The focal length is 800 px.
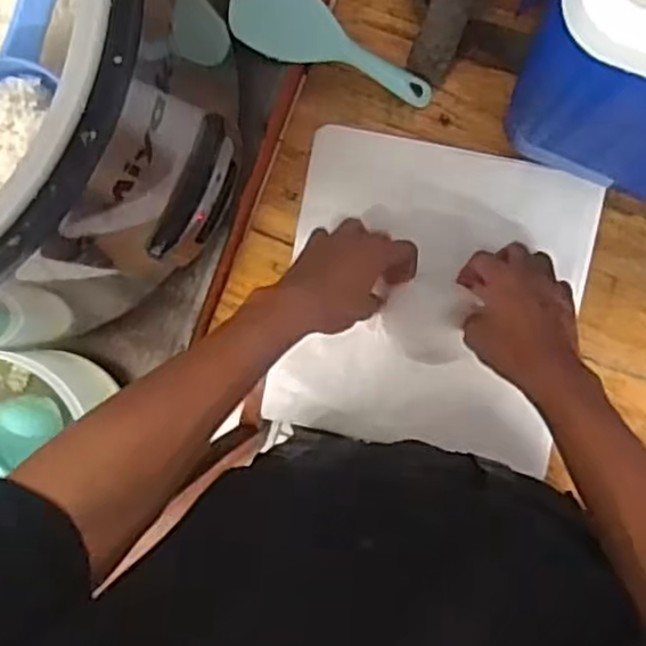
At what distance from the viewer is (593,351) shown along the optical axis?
0.708 meters

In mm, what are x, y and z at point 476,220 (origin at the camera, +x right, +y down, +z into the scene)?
(137, -92, 704)

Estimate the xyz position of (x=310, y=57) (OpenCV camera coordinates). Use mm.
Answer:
(-11, -228, 666)

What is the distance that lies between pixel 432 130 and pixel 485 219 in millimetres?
95

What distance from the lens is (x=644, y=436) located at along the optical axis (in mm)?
705

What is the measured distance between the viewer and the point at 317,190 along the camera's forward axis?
0.713 m

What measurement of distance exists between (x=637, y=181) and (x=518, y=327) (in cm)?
16.6

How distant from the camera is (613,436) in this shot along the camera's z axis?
522mm

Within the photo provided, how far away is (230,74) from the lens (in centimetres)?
60.5

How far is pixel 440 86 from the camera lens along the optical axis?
70.7 centimetres

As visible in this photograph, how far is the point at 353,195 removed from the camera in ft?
2.337

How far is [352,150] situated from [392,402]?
0.227 m

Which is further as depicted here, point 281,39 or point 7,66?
point 281,39

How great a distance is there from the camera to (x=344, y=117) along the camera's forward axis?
28.29 inches

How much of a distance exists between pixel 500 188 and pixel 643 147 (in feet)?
0.428

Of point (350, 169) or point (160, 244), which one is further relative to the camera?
point (350, 169)

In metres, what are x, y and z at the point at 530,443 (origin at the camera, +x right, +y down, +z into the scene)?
(0.175, 0.101, 0.689)

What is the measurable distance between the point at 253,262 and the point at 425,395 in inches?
7.67

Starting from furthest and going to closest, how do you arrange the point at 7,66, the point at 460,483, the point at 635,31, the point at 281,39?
the point at 281,39 > the point at 460,483 > the point at 7,66 > the point at 635,31

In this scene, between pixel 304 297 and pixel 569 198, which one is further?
pixel 569 198

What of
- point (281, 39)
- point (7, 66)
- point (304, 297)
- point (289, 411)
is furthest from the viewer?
point (289, 411)

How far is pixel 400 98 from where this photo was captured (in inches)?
27.64

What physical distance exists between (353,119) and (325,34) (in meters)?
0.087
